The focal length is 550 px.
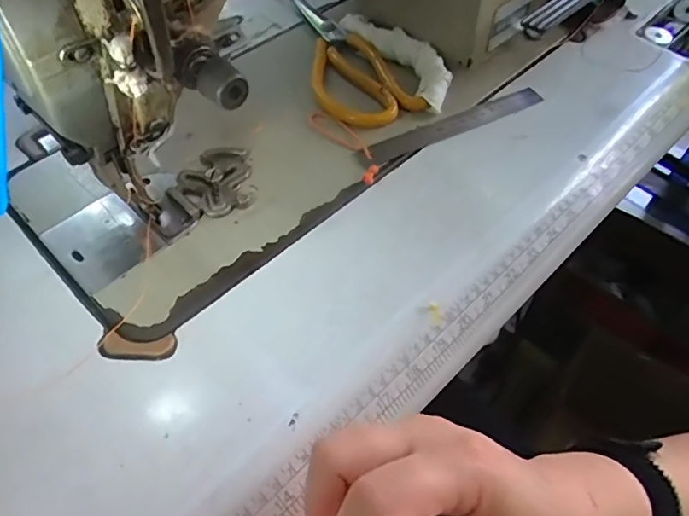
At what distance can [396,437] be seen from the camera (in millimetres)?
208

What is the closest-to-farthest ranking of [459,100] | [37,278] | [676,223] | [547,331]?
[37,278] < [459,100] < [547,331] < [676,223]

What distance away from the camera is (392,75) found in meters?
0.450

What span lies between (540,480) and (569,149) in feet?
0.924

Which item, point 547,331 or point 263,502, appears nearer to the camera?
point 263,502

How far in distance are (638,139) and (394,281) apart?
25.2 centimetres

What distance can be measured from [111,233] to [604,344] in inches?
31.71

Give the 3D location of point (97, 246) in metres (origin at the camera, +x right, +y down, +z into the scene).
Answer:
(-0.158, -0.008, 0.354)

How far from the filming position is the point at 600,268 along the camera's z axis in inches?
42.24

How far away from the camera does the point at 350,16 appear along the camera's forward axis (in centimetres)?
49.0

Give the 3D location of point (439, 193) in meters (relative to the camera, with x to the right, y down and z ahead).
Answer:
(0.068, -0.046, 0.389)

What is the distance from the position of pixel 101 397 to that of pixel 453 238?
234 millimetres

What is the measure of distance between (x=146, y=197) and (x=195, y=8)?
0.147 m

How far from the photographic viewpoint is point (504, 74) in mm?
486

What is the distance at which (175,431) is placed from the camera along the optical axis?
28.5 cm

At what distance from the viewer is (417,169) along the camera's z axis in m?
0.399

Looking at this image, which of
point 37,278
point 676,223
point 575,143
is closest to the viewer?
point 37,278

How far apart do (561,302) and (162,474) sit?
916 mm

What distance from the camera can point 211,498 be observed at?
26.8 cm

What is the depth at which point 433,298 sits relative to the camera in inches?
13.44

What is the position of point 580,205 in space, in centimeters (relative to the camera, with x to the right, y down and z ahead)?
(17.4, -3.9, 40.2)

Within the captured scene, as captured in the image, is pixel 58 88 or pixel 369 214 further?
pixel 369 214

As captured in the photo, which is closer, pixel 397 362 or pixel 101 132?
pixel 101 132
